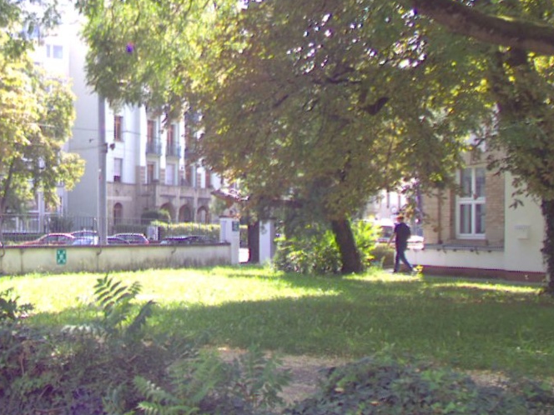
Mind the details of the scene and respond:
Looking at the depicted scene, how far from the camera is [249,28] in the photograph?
14.1 metres

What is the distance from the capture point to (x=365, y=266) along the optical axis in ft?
80.3

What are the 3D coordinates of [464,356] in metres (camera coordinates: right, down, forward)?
(1.65, 1.33, 8.35)

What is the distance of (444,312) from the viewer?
12.5m

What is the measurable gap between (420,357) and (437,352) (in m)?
0.44

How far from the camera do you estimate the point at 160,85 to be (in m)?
15.1

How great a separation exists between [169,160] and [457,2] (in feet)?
213

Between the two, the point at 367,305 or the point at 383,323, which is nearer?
the point at 383,323

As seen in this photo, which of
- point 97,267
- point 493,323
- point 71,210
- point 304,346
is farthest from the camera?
point 71,210

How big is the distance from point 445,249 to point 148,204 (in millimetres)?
44713

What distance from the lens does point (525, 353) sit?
8356 mm

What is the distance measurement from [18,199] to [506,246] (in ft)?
126

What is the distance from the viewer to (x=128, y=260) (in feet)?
77.4

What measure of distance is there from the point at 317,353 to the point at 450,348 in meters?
1.32

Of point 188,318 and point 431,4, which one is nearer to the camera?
point 431,4

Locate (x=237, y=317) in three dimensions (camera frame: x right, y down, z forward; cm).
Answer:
(-54, 142, 1124)

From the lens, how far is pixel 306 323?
33.9ft

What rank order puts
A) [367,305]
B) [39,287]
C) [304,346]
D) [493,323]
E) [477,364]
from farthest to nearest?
[39,287]
[367,305]
[493,323]
[304,346]
[477,364]

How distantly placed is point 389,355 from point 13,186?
46.3 metres

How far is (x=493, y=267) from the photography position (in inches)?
972

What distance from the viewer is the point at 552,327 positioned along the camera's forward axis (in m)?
10.1

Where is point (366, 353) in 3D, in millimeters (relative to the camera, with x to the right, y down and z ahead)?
(796, 1348, 8334)
